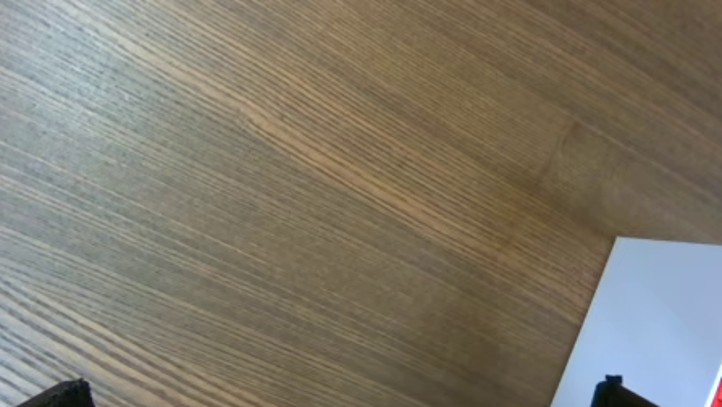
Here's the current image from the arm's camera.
How far from the camera would you say the spot at pixel column 275, row 76 is?
(a) 2.6 inches
(b) 5.3 inches
(c) 10.7 inches
Answer: c
Estimate the distance from the camera to the spot at pixel column 428, row 0.
(a) 6.5 inches
(b) 11.4 inches
Answer: b
What distance separates the spot at pixel column 474, row 63 from the camera?
(a) 36.2 inches
(b) 20.5 inches
(c) 11.6 inches
(d) 63.8 inches
Answer: c
Distance of the spot at pixel column 496, row 144 relative to the spot at pixel column 428, row 0?
(a) 3.4 inches
(b) 1.7 inches
Answer: a
What depth does the camera see the spot at pixel column 583, row 333 at?
(a) 11.9 inches
(b) 3.0 inches
(c) 23.9 inches
(d) 6.0 inches
Answer: a
